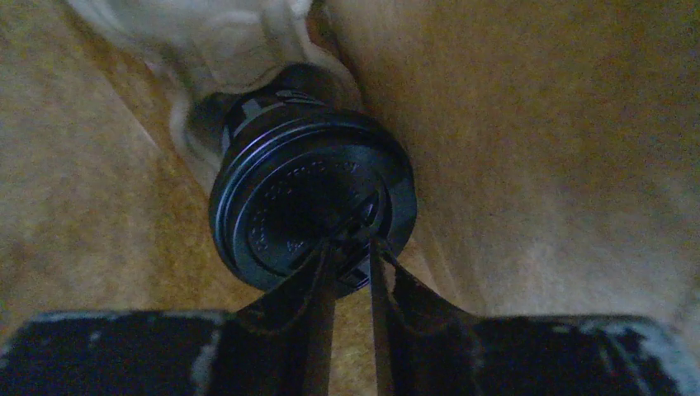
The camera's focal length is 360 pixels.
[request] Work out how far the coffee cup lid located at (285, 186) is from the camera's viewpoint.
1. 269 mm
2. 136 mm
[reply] 2
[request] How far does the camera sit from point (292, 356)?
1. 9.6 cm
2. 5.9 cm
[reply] 2
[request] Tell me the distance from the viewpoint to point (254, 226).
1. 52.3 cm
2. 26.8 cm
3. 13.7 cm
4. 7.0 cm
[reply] 3
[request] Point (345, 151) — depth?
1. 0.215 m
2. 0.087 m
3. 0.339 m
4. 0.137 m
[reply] 4
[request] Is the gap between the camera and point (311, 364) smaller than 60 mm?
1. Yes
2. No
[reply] 2
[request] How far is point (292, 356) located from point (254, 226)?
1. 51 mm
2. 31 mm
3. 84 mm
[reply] 3
